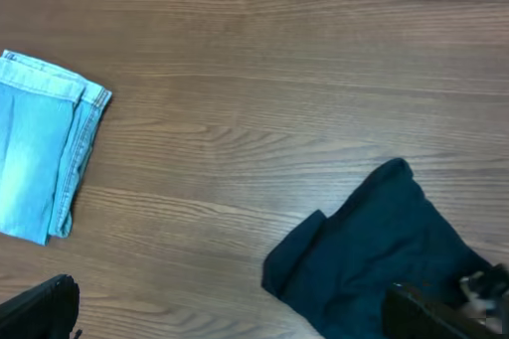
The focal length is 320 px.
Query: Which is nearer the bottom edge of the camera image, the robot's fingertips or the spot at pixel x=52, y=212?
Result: The robot's fingertips.
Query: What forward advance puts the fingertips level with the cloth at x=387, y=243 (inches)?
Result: Approx. 11.1 inches.
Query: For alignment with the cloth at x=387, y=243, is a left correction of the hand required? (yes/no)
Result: No
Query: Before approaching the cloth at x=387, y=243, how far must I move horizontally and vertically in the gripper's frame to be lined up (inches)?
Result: 8.2 inches right, 7.7 inches down.
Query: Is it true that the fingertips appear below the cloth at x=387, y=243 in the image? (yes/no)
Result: Yes.
